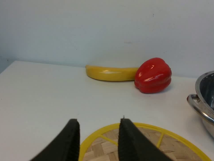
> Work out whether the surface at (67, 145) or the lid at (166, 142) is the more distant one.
lid at (166, 142)
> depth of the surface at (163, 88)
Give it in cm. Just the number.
50.0
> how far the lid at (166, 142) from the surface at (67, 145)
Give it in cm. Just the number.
30.2
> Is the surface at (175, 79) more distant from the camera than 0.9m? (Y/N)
N
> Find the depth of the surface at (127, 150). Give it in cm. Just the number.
9.6
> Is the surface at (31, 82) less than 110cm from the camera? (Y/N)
Y
